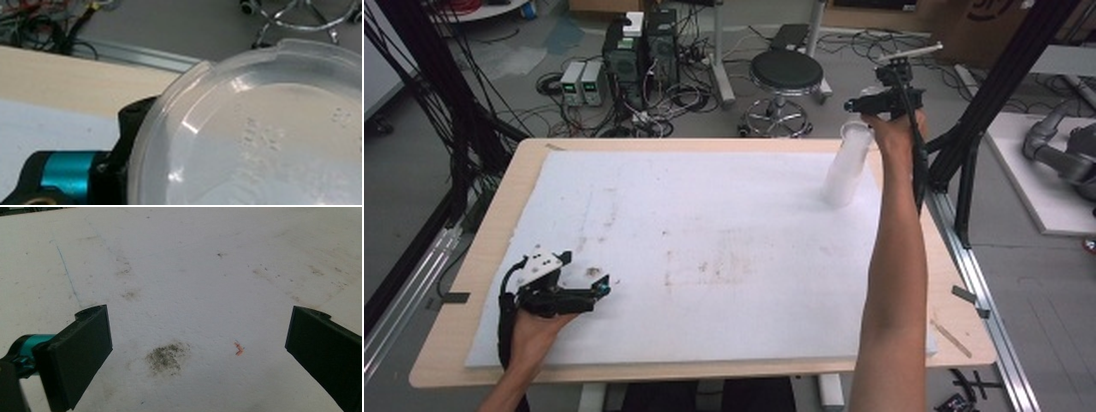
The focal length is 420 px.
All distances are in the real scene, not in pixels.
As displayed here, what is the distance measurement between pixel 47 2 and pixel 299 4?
0.807m

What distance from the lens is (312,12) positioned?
1.249m

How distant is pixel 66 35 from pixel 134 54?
226 mm

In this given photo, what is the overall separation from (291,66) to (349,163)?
0.027 metres

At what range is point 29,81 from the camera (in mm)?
447

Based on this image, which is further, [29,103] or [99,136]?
[29,103]

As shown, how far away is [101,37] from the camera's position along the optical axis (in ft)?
4.369

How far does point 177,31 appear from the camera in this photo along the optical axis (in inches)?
52.43

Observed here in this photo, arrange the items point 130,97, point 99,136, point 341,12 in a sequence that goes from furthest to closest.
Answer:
1. point 341,12
2. point 130,97
3. point 99,136

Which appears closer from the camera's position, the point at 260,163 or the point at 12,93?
the point at 260,163

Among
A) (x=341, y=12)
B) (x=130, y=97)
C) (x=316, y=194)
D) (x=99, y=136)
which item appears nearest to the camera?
(x=316, y=194)

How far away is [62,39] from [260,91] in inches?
51.05

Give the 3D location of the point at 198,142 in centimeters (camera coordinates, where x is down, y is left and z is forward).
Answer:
(0.9, -0.4, 9.3)

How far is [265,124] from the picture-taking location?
3.72 inches

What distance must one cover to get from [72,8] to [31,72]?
1005 millimetres

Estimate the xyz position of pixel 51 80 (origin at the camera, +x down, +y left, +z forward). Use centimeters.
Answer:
(-2.3, 13.1, 44.7)

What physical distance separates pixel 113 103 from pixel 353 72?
0.347 meters

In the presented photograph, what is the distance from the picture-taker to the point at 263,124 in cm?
9.5

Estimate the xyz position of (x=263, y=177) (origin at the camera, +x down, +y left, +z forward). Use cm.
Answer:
(1.6, -1.8, 9.0)

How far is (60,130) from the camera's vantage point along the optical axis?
15.16 inches

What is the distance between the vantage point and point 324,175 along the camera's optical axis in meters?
0.088

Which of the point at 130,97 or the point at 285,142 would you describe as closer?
the point at 285,142

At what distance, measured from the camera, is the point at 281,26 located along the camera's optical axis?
1174 mm
